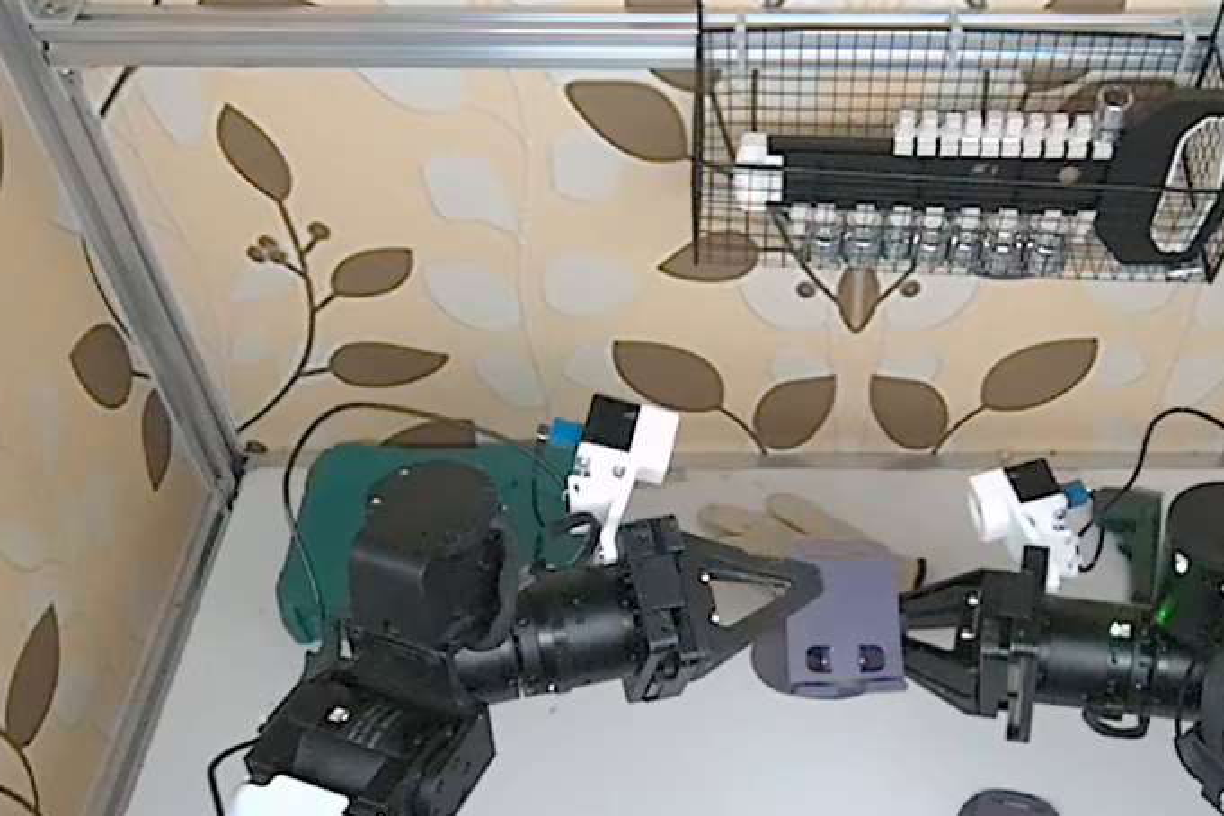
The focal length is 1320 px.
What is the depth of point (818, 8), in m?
0.927
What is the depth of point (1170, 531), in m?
0.608
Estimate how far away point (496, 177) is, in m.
1.033
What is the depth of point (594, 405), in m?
0.660
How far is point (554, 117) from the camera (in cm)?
99.5
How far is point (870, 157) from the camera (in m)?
0.846
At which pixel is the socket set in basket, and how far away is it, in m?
(1153, 175), 0.851 m
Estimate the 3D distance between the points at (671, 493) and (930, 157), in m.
0.463
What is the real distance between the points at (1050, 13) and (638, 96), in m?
0.300
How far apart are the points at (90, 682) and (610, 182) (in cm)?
57.2
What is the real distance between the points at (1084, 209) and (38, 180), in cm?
76.9
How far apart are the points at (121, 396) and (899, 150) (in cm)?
69.5
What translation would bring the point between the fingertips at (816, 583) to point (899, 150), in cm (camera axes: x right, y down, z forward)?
5.8, -27.5, 16.9
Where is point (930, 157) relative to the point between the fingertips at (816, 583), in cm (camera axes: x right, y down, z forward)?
7.8, -27.2, 17.1
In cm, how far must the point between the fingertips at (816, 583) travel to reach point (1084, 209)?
36.7
